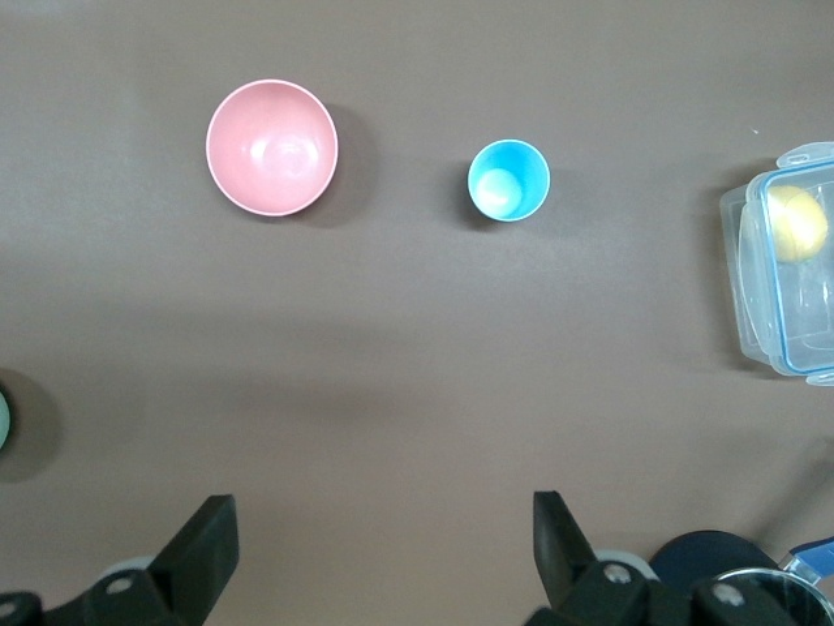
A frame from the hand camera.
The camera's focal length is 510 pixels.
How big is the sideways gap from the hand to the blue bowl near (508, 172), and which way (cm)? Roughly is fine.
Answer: 11 centimetres to the right
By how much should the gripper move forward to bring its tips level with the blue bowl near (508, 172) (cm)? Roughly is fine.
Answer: around 40 centimetres
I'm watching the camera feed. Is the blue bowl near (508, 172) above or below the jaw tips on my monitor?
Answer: above
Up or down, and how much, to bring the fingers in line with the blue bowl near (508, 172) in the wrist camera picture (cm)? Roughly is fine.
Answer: 17 centimetres up
